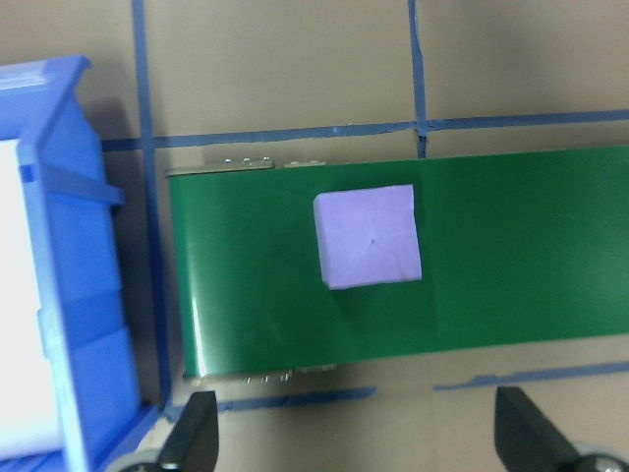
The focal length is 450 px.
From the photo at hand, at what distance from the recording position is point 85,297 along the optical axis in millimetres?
310

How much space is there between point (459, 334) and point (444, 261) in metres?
0.056

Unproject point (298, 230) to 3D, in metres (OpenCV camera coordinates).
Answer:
(-0.015, -0.004, 0.336)

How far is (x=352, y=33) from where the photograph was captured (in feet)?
1.337

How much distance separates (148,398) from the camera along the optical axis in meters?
0.400

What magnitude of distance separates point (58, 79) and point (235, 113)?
137 millimetres

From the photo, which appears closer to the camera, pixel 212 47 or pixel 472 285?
pixel 472 285

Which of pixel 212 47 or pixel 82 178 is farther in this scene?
pixel 212 47

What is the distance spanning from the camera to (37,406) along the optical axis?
0.362m

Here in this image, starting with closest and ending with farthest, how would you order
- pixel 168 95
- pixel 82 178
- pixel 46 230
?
pixel 46 230 → pixel 82 178 → pixel 168 95

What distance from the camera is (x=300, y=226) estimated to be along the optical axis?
0.336 metres

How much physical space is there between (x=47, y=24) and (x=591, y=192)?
1.542 feet

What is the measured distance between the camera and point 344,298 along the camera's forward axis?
337mm

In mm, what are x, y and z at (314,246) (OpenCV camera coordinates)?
(-3, 7, 336)

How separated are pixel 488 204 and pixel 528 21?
19.9 cm

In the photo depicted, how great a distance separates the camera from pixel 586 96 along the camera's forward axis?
42.0 cm

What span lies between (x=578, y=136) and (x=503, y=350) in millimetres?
209

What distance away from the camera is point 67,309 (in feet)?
0.918

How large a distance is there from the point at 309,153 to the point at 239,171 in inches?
3.62

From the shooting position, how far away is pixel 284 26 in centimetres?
40.4

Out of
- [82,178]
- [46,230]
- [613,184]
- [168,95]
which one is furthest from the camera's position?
[168,95]

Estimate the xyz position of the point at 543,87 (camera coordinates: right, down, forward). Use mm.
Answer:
(207, -137, 417)
